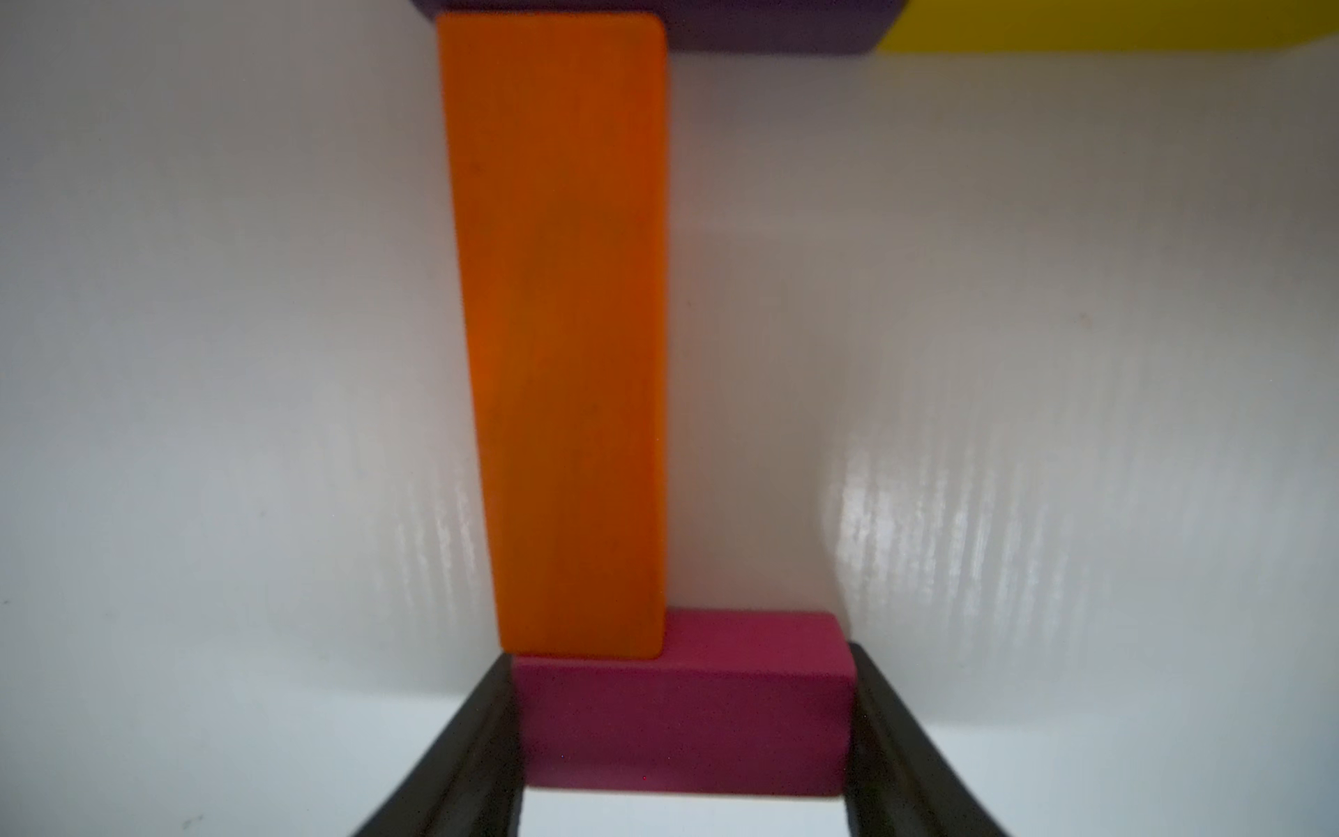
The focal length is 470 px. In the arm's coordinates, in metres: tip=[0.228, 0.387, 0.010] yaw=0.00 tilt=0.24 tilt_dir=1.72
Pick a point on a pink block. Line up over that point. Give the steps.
Pink block: pixel (727, 716)
Spot straight below the gripper: (677, 680)
Offset right in the picture ≈ 0.009 m
Offset up in the picture ≈ 0.004 m
Picture right, in the arm's axes = (cos(yaw), sin(yaw)) = (cos(0.00), sin(0.00)) = (1.000, 0.000)
Picture up, in the arm's axes = (-sin(yaw), cos(yaw)) = (0.000, 1.000)
Move = offset right · picture right + offset up · picture up = 0.009 · (1.000, 0.000) + 0.004 · (0.000, 1.000) = (0.009, 0.004) m
Goal = tip + move = (0.228, 0.387) + (0.009, 0.004) = (0.237, 0.391) m
Length of the move = √(0.009² + 0.004²) = 0.010 m
Lined up before moving (within 0.02 m)? 0.010 < 0.02, so yes
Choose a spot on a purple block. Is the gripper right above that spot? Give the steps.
Purple block: pixel (839, 27)
Spot straight below the gripper: (677, 680)
Offset right in the picture ≈ 0.021 m
Offset up in the picture ≈ 0.104 m
Picture right, in the arm's axes = (cos(yaw), sin(yaw)) = (cos(0.00), sin(0.00)) = (1.000, 0.000)
Picture up, in the arm's axes = (-sin(yaw), cos(yaw)) = (0.000, 1.000)
Move = offset right · picture right + offset up · picture up = 0.021 · (1.000, 0.000) + 0.104 · (0.000, 1.000) = (0.021, 0.104) m
Goal = tip + move = (0.228, 0.387) + (0.021, 0.104) = (0.249, 0.491) m
Length of the move = √(0.021² + 0.104²) = 0.106 m
Lined up (within 0.02 m)? 0.106 ≥ 0.02, so no
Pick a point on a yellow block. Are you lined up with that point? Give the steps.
Yellow block: pixel (969, 30)
Spot straight below the gripper: (677, 680)
Offset right in the picture ≈ 0.042 m
Offset up in the picture ≈ 0.107 m
Picture right, in the arm's axes = (cos(yaw), sin(yaw)) = (cos(0.00), sin(0.00)) = (1.000, 0.000)
Picture up, in the arm's axes = (-sin(yaw), cos(yaw)) = (0.000, 1.000)
Move = offset right · picture right + offset up · picture up = 0.042 · (1.000, 0.000) + 0.107 · (0.000, 1.000) = (0.042, 0.107) m
Goal = tip + move = (0.228, 0.387) + (0.042, 0.107) = (0.270, 0.494) m
Length of the move = √(0.042² + 0.107²) = 0.115 m
Lined up (within 0.02 m)? 0.115 ≥ 0.02, so no
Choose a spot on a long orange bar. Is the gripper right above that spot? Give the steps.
Long orange bar: pixel (551, 82)
Spot straight below the gripper: (677, 680)
Offset right in the picture ≈ -0.017 m
Offset up in the picture ≈ 0.095 m
Picture right, in the arm's axes = (cos(yaw), sin(yaw)) = (cos(0.00), sin(0.00)) = (1.000, 0.000)
Picture up, in the arm's axes = (-sin(yaw), cos(yaw)) = (0.000, 1.000)
Move = offset right · picture right + offset up · picture up = -0.017 · (1.000, 0.000) + 0.095 · (0.000, 1.000) = (-0.017, 0.095) m
Goal = tip + move = (0.228, 0.387) + (-0.017, 0.095) = (0.211, 0.482) m
Length of the move = √((-0.017)² + 0.095²) = 0.097 m
Lined up (within 0.02 m)? 0.097 ≥ 0.02, so no
